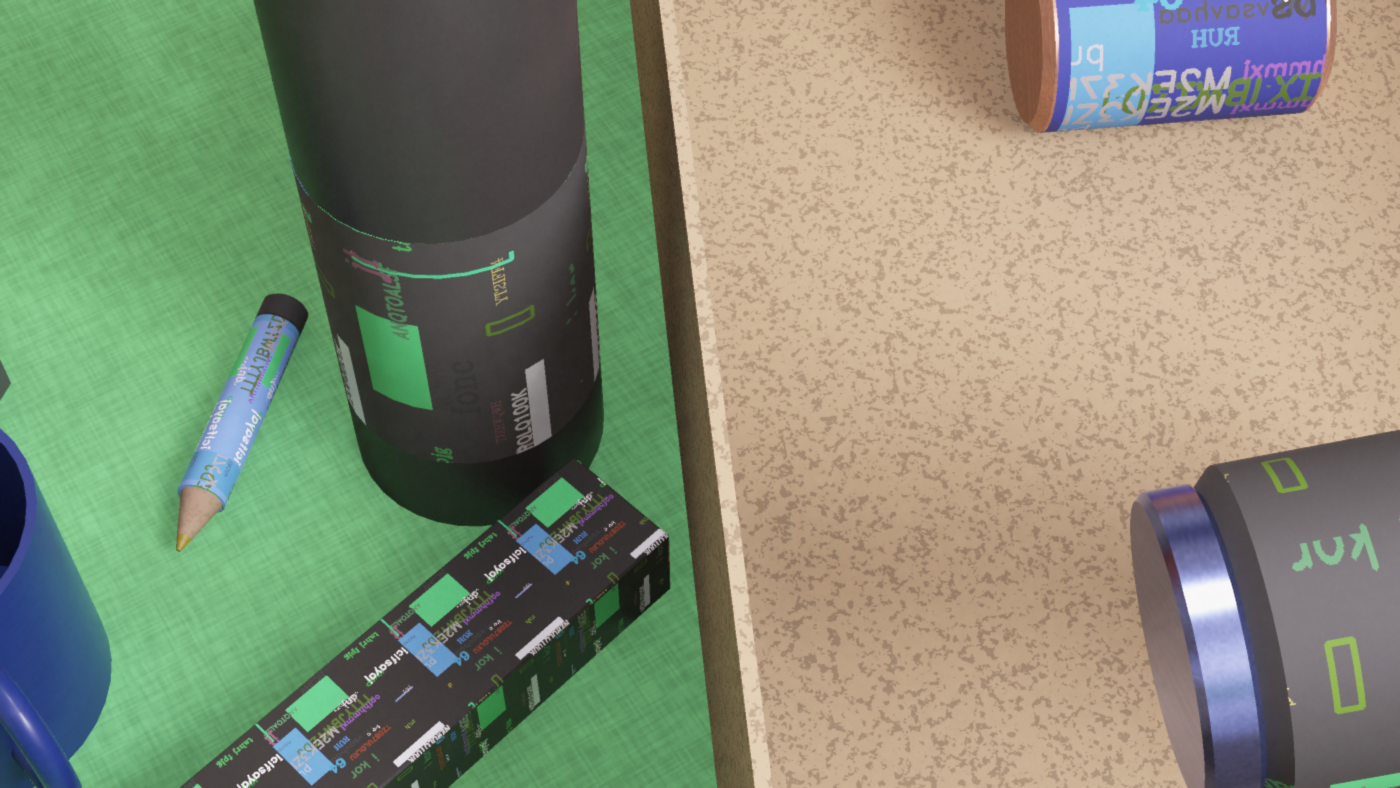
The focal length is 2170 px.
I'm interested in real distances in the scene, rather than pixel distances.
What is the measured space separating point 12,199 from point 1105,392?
1.374 feet

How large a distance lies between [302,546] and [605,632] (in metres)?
0.11

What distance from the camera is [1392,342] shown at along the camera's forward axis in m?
0.79

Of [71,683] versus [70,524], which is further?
[70,524]

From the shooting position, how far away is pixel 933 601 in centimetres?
72.9

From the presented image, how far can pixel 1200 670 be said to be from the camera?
50.6 cm

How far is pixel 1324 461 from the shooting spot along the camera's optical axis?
1.730ft

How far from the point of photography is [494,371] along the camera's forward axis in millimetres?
678

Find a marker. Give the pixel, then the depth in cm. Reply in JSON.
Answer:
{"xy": [238, 414], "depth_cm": 75.6}

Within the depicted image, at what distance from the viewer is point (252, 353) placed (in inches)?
30.33

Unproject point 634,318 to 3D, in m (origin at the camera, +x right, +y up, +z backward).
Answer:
(-0.024, 0.028, -0.801)

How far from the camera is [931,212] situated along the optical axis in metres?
0.82

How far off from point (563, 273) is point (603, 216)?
166mm

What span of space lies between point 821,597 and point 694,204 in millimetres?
175

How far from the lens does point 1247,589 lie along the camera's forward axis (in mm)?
508

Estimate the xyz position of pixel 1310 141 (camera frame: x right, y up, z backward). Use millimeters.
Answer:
(237, 98, -846)

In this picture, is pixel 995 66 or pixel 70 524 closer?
pixel 70 524

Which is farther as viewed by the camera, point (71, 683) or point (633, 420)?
point (633, 420)
